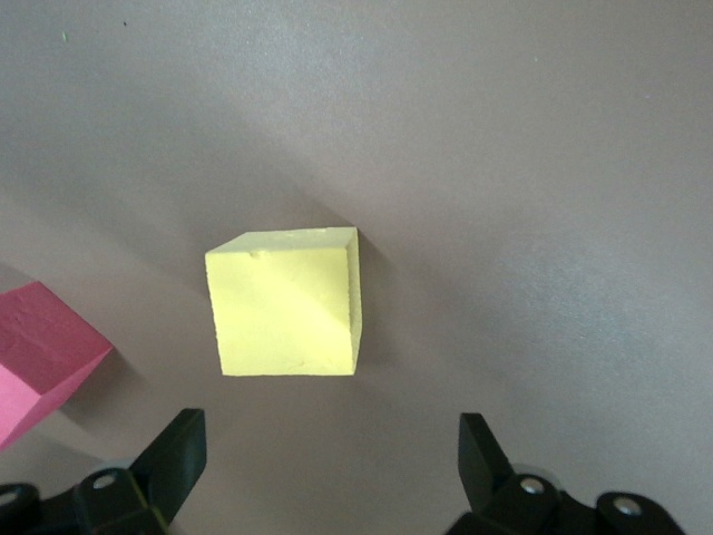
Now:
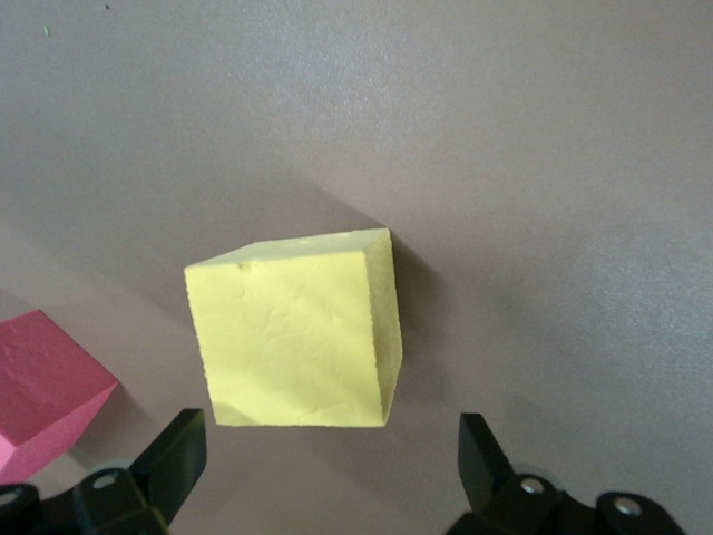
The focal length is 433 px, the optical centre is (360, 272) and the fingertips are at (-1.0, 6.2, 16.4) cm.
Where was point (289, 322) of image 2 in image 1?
[286, 298]
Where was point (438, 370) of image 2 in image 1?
[389, 337]
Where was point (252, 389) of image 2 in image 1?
[254, 348]
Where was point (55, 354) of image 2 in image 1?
[58, 321]
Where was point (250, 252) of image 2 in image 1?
[251, 242]
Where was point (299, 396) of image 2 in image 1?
[290, 353]
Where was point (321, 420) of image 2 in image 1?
[306, 371]
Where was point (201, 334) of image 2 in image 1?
[215, 305]
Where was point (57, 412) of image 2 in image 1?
[68, 370]
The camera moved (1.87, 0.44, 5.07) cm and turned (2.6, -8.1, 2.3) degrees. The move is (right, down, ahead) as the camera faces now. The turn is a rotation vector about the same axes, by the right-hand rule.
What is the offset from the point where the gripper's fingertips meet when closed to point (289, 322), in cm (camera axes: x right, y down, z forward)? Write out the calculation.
In image 1: (286, 298)
Lens distortion: small
Without the rotation = (286, 298) rotated by (-2.6, 8.1, -2.3) degrees = (349, 319)
Disparity in x = 349 − 289 = 60 px
Pixels from centre = 349 − 360 = -11 px
Depth = (focal length × move right − pixels from centre × move ahead) / disparity = (433 × 1.87 − (-11) × 5.07) / 60 = (809.71 − (-55.77)) / 60 = 865.48 / 60 = 14.4 cm
Right of the camera = (x − centre x) × depth / focal length = (289 − 360) × 14.4 / 433 = -2.4 cm
Down from the camera = (y − centre y) × depth / focal length = (322 − 272) × 14.4 / 433 = 1.7 cm
Offset = (right, down, depth) − fingertips = (-2.4, 1.7, 14.4) − (-1.0, 6.2, 16.4) = (-1.4, -4.5, -2.0) cm
Between the fingers? no
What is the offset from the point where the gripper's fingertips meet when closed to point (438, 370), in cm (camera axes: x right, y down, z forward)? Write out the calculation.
In image 1: (389, 337)
Lens distortion: small
Without the rotation = (389, 337) rotated by (-2.6, 8.1, -2.3) degrees = (455, 356)
Disparity in x = 455 − 438 = 17 px
Pixels from centre = 455 − 360 = 95 px
Depth = (focal length × move right − pixels from centre × move ahead) / disparity = (433 × 1.87 − 95 × 5.07) / 17 = (809.71 − 481.65) / 17 = 328.06 / 17 = 19.3 cm
Right of the camera = (x − centre x) × depth / focal length = (438 − 360) × 19.3 / 433 = 3.5 cm
Down from the camera = (y − centre y) × depth / focal length = (370 − 272) × 19.3 / 433 = 4.4 cm
Offset = (right, down, depth) − fingertips = (3.5, 4.4, 19.3) − (-1.0, 6.2, 16.4) = (4.5, -1.8, 2.9) cm
Between the fingers? no
